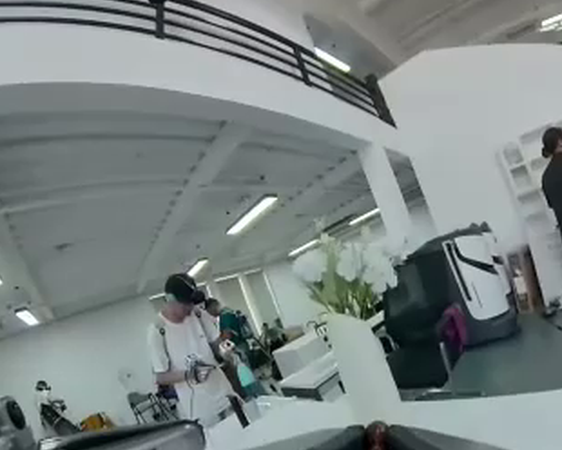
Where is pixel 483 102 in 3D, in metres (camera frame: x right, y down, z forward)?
(2.399, -1.743, 2.863)

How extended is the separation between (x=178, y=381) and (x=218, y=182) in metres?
2.45

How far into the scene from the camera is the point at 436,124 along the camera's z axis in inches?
134.12

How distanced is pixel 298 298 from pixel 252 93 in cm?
589.1

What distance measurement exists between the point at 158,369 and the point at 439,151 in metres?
3.93

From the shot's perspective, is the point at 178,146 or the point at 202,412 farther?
the point at 178,146

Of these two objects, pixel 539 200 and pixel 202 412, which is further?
pixel 539 200

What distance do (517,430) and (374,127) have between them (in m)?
3.69

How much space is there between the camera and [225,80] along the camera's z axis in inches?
83.27

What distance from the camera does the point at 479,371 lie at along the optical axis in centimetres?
151.9

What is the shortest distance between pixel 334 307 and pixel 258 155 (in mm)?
3159

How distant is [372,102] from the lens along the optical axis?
427.5 cm

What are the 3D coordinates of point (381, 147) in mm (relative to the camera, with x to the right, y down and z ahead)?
(1175, -993, 3263)

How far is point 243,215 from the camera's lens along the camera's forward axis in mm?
4116

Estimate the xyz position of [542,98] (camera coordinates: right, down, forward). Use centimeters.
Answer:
(287.5, -175.9, 227.5)

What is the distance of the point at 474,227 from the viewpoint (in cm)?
219.7

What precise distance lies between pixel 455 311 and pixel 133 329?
6.59 metres

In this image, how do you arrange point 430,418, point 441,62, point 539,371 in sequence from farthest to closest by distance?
point 441,62, point 539,371, point 430,418

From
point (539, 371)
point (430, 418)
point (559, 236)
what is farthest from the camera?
point (559, 236)

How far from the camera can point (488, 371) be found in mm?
1443

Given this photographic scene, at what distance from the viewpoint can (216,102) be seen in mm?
1989

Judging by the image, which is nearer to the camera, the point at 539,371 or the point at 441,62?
the point at 539,371

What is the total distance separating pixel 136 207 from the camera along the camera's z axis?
11.412 feet
